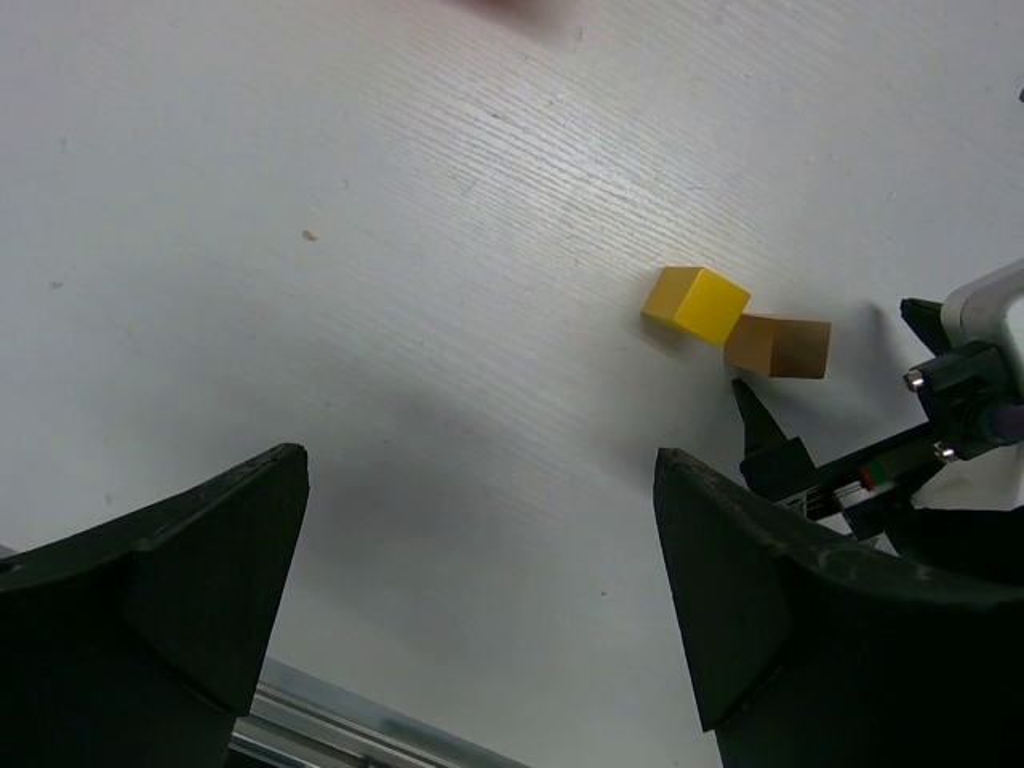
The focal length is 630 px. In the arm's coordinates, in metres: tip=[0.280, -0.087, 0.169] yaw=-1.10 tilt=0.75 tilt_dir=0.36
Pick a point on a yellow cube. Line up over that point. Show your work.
Yellow cube: pixel (696, 303)
Where the gripper would land: (460, 380)
Offset right in the picture ≈ 0.094 m
Offset up in the picture ≈ 0.037 m
Picture right, in the arm's axes = (cos(yaw), sin(yaw)) = (cos(-1.10), sin(-1.10)) = (0.454, -0.891)
Picture up, in the arm's axes = (-sin(yaw), cos(yaw)) = (0.891, 0.454)
Move = offset right × picture right + offset up × picture up = 0.094 × (0.454, -0.891) + 0.037 × (0.891, 0.454) = (0.076, -0.067) m
New position = tip + move = (0.280, -0.087) + (0.076, -0.067) = (0.356, -0.154) m
Length of the move = √(0.076² + (-0.067)²) = 0.101 m
Lined up to begin with (within 0.02 m)? 0.101 ≥ 0.02, so no
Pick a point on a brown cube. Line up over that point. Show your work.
Brown cube: pixel (781, 346)
Where the gripper would land: (460, 380)
Offset right in the picture ≈ 0.129 m
Offset up in the picture ≈ 0.021 m
Picture right, in the arm's axes = (cos(yaw), sin(yaw)) = (cos(-1.10), sin(-1.10)) = (0.454, -0.891)
Picture up, in the arm's axes = (-sin(yaw), cos(yaw)) = (0.891, 0.454)
Move = offset right × picture right + offset up × picture up = 0.129 × (0.454, -0.891) + 0.021 × (0.891, 0.454) = (0.077, -0.105) m
New position = tip + move = (0.280, -0.087) + (0.077, -0.105) = (0.357, -0.192) m
Length of the move = √(0.077² + (-0.105)²) = 0.130 m
Lined up to begin with (within 0.02 m)? 0.130 ≥ 0.02, so no
